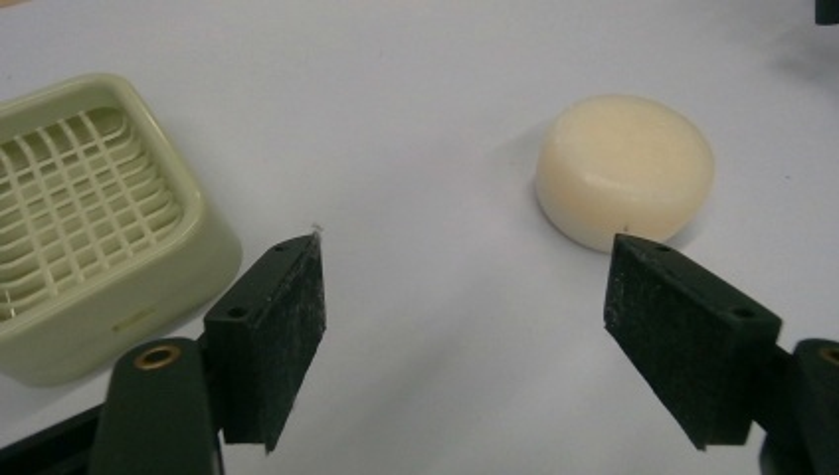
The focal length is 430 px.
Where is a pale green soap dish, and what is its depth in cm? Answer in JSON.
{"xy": [90, 222], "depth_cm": 17.0}
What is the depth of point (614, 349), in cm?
15.6
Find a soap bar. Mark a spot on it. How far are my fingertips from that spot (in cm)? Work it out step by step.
Where the fingertips would meet: pixel (456, 266), depth ≈ 11.4 cm
Soap bar: pixel (626, 171), depth ≈ 16.0 cm
Forward = object depth - fingertip depth = 16.0 - 11.4 = 4.6 cm
Right of the fingertips ≈ 6.8 cm
Down from the fingertips ≈ -3.2 cm
Total distance = √(forward² + right² + down²) = √(4.6² + 6.8² + (-3.2)²) = 8.8 cm
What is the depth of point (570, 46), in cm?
26.5
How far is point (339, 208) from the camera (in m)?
0.192
